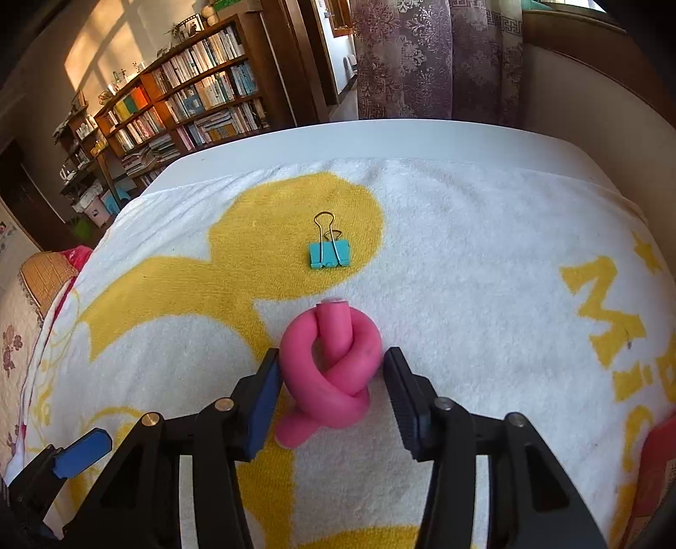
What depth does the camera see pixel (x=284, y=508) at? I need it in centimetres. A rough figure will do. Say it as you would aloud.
nine centimetres

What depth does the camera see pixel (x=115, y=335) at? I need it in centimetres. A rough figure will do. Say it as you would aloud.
seventeen centimetres

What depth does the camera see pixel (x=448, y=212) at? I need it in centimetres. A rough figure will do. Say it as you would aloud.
seventeen centimetres

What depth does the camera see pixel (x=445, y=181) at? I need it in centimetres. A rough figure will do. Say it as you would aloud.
twenty centimetres

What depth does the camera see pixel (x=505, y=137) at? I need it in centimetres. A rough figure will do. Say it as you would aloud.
twenty-four centimetres

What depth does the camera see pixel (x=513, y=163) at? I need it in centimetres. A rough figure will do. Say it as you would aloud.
twenty centimetres

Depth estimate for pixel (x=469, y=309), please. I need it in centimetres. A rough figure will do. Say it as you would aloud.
thirteen centimetres

